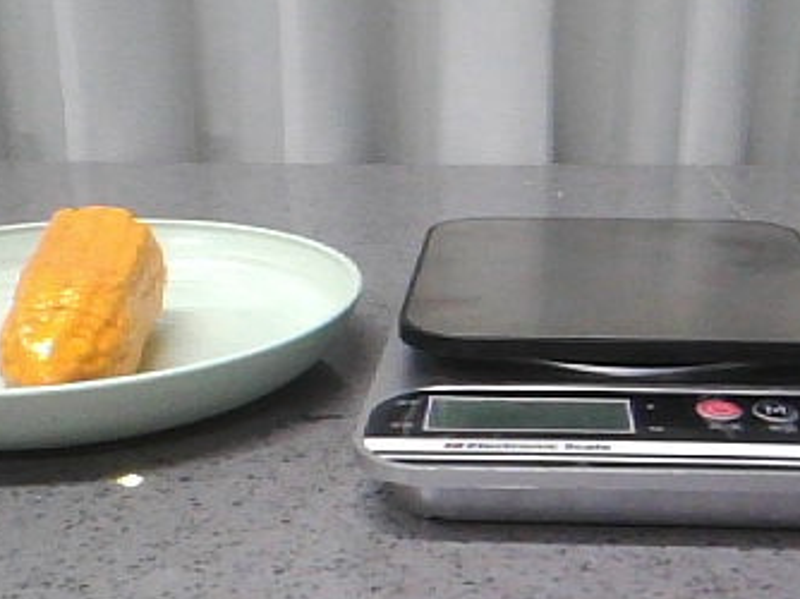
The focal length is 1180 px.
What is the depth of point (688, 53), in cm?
74.7
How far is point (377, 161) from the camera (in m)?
0.820
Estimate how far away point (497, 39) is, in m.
0.736
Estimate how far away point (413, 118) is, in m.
0.827
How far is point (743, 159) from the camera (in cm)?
80.3
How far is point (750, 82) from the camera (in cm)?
78.8
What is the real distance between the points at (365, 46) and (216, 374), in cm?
52.8
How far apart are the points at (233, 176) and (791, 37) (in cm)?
39.7
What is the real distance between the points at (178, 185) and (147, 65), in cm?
7.8
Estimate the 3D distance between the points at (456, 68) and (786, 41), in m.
0.225
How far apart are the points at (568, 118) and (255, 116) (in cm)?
21.8
